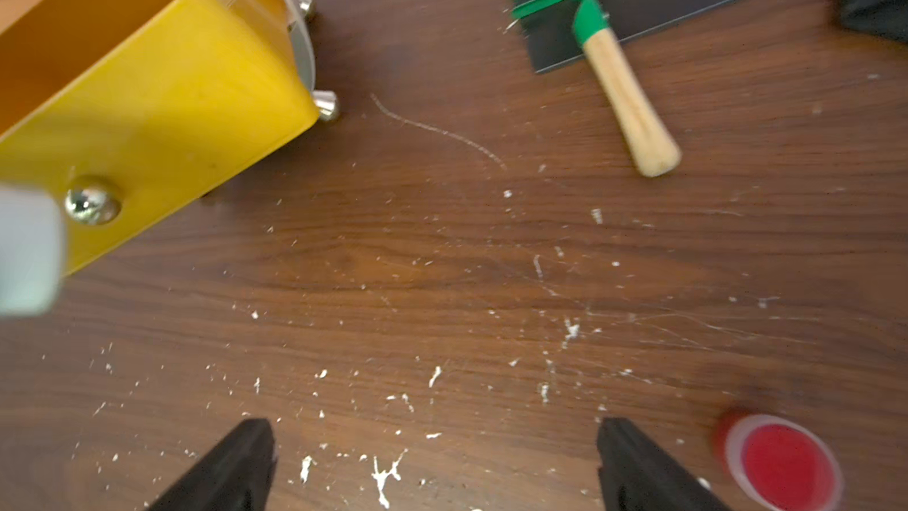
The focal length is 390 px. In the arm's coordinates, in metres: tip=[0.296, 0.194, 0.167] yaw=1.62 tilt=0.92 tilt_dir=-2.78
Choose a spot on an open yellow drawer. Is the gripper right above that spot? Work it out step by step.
Open yellow drawer: at (136, 114)
Spot straight below the gripper: (513, 416)
Gap right in the picture ≈ -0.128 m
Gap up in the picture ≈ 0.115 m
Picture right, in the arm's axes = (cos(yaw), sin(yaw)) = (cos(1.62), sin(1.62)) = (-0.049, 0.999)
Picture up, in the arm's axes = (-sin(yaw), cos(yaw)) = (-0.999, -0.049)
Move = gap right × picture right + gap up × picture up = -0.128 × (-0.049, 0.999) + 0.115 × (-0.999, -0.049) = (-0.109, -0.134) m
Goal = tip + move = (0.296, 0.194) + (-0.109, -0.134) = (0.187, 0.060) m
Distance to move = √((-0.109)² + (-0.134)²) = 0.173 m
Lined up (within 0.02 m)? 0.173 ≥ 0.02, so no
